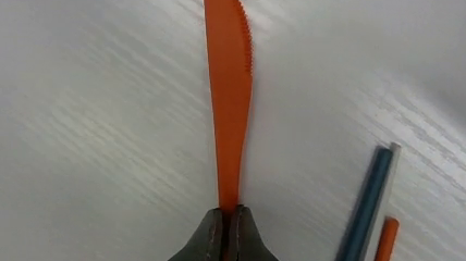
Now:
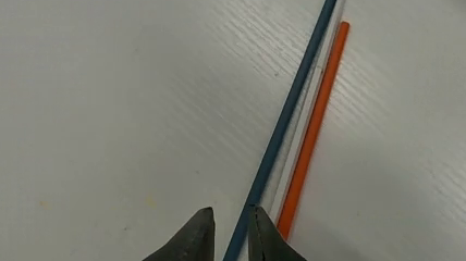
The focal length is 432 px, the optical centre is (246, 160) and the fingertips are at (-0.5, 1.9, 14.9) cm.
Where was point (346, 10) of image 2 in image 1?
[394, 199]
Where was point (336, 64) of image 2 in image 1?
out of view
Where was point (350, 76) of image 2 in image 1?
out of view
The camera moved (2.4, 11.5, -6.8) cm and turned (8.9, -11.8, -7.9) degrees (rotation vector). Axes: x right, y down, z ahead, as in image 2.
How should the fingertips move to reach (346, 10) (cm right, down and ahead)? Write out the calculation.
In image 1: (394, 199)
Lens distortion: small
Corrected for the turn = (394, 199) rotated by (-8.9, 11.8, 7.9) degrees = (496, 305)
Shift in y = 305 − 10 = 295 px
Pixels from centre = 305 − 160 = 145 px
Depth = (focal length × move down − pixels from centre × move ahead) / shift = (432 × 11.5 − 145 × (-6.8)) / 295 = (4968 − (-986)) / 295 = 5954 / 295 = 20.2 cm
Right of the camera = (x − centre x) × depth / focal length = (346 − 246) × 20.2 / 432 = 4.7 cm
Down from the camera = (y − centre y) × depth / focal length = (10 − 160) × 20.2 / 432 = -7.0 cm
Offset = (right, down, depth) − fingertips = (4.7, -7.0, 20.2) − (-0.5, 1.9, 14.9) = (5.2, -8.9, 5.3) cm
Between the fingers? no
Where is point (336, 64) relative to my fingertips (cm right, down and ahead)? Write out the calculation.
In image 1: out of view, so can't triangulate
Depth by eye ≈ 20.4 cm
Right of the camera = (x − centre x) × depth / focal length = (336 − 246) × 20.4 / 432 = 4.2 cm
Down from the camera = (y − centre y) × depth / focal length = (64 − 160) × 20.4 / 432 = -4.5 cm
Offset = (right, down, depth) − fingertips = (4.2, -4.5, 20.4) − (-0.5, 1.9, 14.9) = (4.7, -6.4, 5.5) cm
Between the fingers? no
